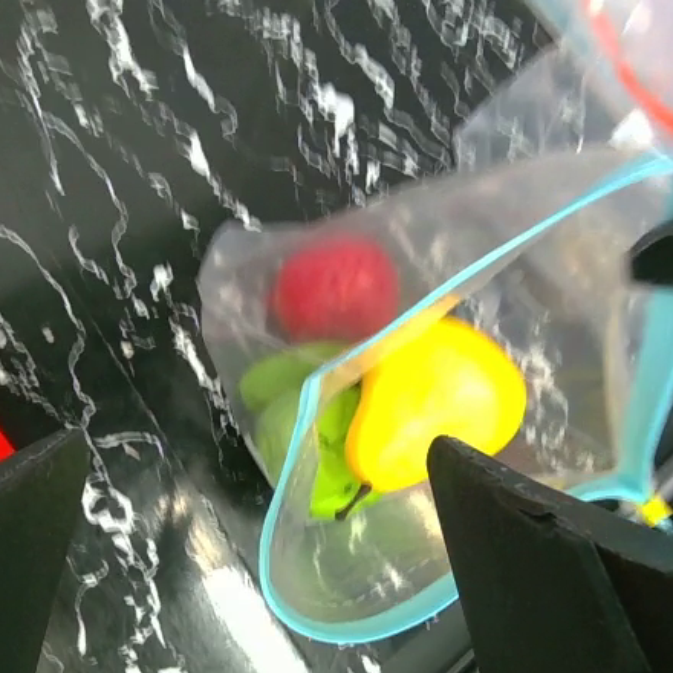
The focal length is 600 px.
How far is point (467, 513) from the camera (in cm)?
12.3
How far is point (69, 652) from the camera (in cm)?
33.0
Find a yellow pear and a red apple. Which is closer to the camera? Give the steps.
Yellow pear: pixel (438, 403), depth ≈ 25.5 cm
Red apple: pixel (334, 286), depth ≈ 38.1 cm
Depths: 25.5 < 38.1
Closer to the camera: yellow pear
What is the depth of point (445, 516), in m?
0.138
